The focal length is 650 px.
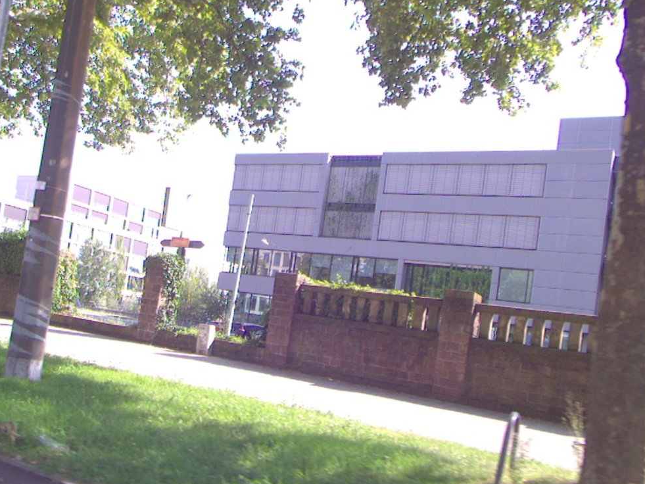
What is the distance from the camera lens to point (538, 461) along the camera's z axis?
8.37 metres

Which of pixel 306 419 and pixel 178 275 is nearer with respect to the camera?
pixel 306 419

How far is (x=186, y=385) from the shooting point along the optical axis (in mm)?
10599

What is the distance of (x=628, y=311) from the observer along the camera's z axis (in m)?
5.79

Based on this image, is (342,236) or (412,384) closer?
(412,384)

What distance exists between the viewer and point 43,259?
9.19 meters

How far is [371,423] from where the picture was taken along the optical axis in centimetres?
948

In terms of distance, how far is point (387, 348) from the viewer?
1602 centimetres

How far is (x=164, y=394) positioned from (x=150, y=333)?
10.6m

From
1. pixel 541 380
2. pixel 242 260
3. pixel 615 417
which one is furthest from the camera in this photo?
pixel 242 260

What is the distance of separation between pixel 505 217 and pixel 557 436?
39636 millimetres

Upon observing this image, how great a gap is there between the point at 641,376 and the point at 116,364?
989cm

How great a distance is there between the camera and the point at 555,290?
155 feet

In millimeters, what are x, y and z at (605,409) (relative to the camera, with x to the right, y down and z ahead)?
(2444, 1402, 5717)

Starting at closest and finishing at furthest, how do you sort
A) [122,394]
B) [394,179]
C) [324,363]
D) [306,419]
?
[122,394] < [306,419] < [324,363] < [394,179]

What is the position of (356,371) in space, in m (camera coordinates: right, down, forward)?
(0.84, 3.15, 16.28)

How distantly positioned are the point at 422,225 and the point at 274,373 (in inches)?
1510

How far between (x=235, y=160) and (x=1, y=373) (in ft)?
176

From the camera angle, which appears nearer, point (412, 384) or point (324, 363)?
point (412, 384)

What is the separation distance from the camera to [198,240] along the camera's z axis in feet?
67.4

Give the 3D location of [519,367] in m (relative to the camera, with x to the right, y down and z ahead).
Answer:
(4.37, 2.72, 14.65)

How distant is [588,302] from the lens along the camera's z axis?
46136 mm

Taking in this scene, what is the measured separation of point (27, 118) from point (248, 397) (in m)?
13.6
